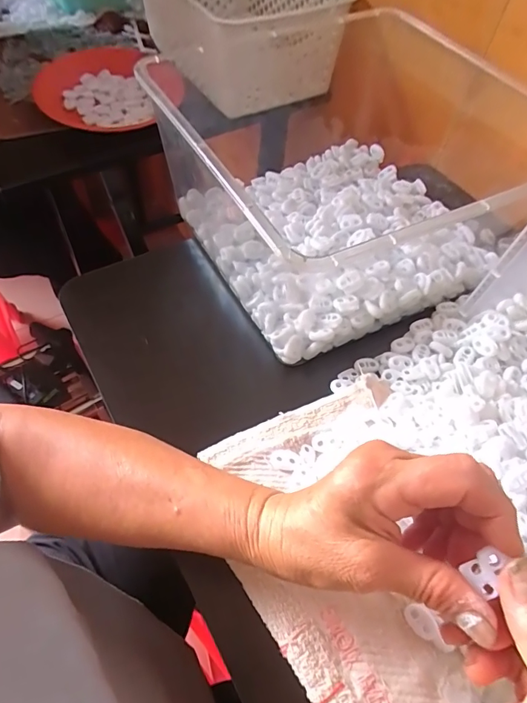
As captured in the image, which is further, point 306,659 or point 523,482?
point 523,482

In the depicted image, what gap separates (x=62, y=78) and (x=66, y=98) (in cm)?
5.9

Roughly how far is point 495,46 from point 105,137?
453mm

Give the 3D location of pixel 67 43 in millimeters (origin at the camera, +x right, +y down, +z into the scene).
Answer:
(-315, -484, 741)

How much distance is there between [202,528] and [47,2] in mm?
973

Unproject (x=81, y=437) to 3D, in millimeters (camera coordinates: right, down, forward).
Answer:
(-128, 61, 290)

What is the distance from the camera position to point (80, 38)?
750 millimetres

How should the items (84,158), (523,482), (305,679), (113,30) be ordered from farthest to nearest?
(113,30)
(84,158)
(523,482)
(305,679)

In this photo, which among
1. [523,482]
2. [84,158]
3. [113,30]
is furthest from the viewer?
[113,30]

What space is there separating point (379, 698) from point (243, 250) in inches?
15.33

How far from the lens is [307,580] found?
0.216 meters

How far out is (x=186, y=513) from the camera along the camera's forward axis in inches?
9.85

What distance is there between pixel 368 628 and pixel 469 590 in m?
0.109

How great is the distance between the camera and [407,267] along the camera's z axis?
433 mm

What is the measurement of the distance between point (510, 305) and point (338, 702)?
355mm

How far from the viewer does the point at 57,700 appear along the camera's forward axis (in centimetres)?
19.0

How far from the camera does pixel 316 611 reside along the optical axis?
0.270 meters

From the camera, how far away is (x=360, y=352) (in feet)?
1.350

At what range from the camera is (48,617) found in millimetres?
225

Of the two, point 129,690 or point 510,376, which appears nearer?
point 129,690

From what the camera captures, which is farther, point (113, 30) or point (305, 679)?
point (113, 30)

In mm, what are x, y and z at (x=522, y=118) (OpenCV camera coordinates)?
(307, -271, 576)

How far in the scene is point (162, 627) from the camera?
1.140 feet
